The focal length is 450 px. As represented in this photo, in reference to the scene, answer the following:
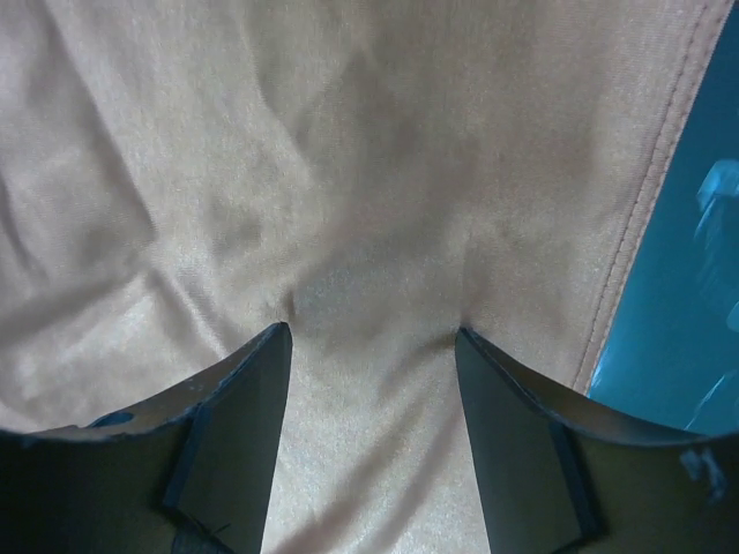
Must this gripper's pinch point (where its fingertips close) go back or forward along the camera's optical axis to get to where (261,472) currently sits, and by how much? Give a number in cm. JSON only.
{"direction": "back", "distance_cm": 3.1}

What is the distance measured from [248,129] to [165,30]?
35 millimetres

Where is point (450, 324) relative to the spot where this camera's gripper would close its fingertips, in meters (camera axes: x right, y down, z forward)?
(0.028, -0.005, 0.004)

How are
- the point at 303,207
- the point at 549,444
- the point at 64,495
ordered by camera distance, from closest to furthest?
the point at 64,495 < the point at 549,444 < the point at 303,207

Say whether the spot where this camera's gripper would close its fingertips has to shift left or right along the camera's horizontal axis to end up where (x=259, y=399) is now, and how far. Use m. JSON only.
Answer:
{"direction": "left", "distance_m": 0.027}

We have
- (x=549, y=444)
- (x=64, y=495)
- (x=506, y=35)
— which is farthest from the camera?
(x=506, y=35)

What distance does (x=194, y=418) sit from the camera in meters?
0.078

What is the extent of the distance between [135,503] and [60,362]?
15.1cm

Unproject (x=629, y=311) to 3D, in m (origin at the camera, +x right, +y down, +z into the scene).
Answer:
(0.082, 0.009, 0.144)

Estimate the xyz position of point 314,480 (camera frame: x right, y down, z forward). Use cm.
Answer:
(-2.4, 8.1, 18.3)

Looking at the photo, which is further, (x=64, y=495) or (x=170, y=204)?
(x=170, y=204)

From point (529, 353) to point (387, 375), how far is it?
5.0cm

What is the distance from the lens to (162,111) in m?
0.137

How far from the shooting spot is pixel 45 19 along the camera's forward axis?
0.424 ft

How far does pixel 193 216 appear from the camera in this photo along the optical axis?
0.148 meters

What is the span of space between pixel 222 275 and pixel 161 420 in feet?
0.280

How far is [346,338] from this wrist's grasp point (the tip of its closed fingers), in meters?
0.012

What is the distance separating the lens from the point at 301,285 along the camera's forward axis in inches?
6.01

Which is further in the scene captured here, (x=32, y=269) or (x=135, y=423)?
(x=32, y=269)

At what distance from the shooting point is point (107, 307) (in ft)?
0.543

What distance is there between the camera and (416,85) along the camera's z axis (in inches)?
4.99

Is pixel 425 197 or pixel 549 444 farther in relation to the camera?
pixel 425 197

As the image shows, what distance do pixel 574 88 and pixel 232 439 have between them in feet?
0.407

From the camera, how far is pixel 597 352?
0.150 metres

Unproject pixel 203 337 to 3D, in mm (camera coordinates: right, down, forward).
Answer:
(-62, 20, 165)

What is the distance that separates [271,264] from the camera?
0.151 metres
